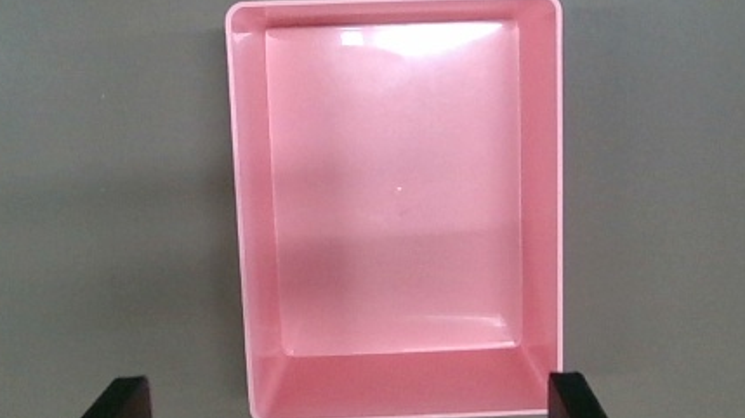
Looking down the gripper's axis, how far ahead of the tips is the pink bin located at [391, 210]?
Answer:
42.9 centimetres
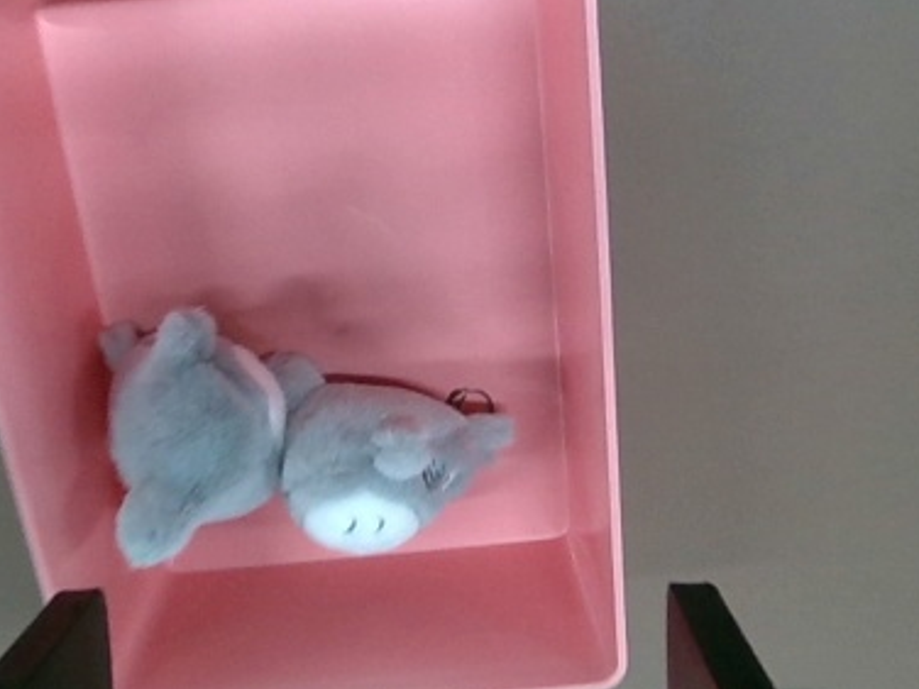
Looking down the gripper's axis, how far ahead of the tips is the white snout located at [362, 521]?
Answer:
23.6 centimetres
